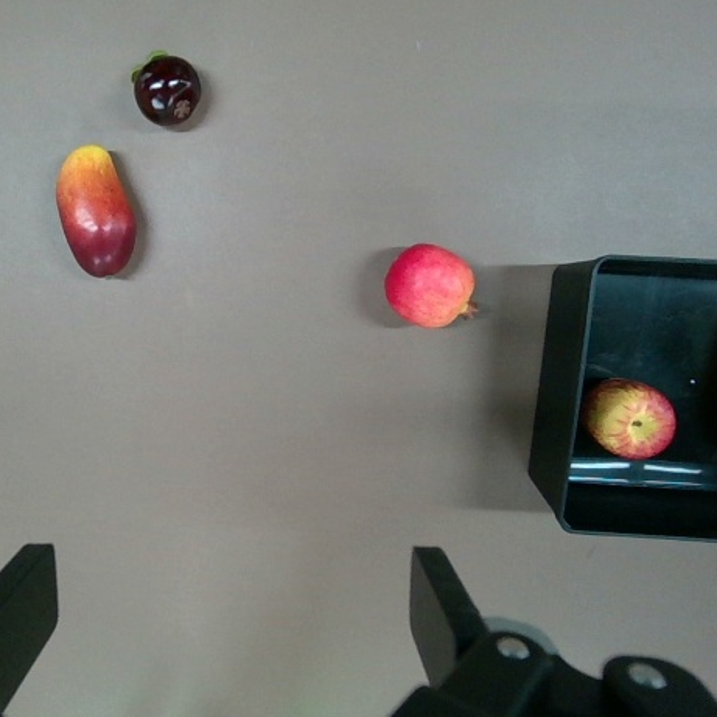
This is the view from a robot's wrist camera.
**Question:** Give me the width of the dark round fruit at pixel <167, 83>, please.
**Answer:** About 5.8 centimeters

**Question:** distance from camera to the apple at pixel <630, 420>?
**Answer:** About 54.3 centimeters

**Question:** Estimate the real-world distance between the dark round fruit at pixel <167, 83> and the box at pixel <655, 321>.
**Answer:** About 51.7 centimeters

